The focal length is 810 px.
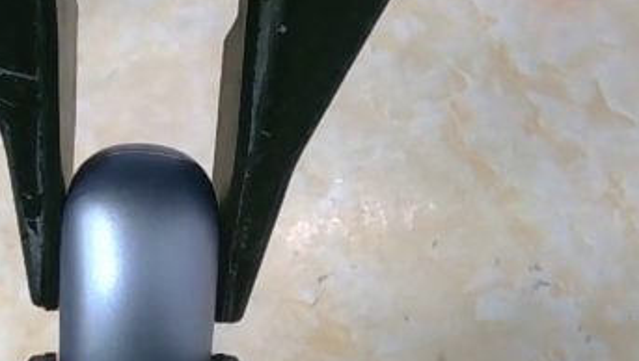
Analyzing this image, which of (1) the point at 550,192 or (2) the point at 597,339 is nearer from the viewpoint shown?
(2) the point at 597,339

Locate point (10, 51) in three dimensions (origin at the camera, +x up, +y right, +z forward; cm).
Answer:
(1.8, -4.3, 11.0)

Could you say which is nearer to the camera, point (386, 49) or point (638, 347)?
point (638, 347)

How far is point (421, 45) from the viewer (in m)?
0.41

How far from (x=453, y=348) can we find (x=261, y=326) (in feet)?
0.27

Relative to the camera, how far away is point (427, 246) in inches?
14.27

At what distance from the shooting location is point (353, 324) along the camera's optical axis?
1.152ft

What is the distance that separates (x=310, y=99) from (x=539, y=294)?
0.25 meters

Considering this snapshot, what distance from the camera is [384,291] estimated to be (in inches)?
14.01

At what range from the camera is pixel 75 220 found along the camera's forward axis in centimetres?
12.6

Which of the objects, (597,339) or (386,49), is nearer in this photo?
(597,339)

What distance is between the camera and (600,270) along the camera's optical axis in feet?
1.13

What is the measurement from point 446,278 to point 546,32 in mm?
129

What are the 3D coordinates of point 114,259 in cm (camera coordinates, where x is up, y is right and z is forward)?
(-1.2, -3.2, 12.3)

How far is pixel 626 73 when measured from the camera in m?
0.39

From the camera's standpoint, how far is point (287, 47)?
11.7 cm

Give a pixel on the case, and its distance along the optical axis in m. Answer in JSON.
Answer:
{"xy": [133, 300], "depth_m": 0.123}
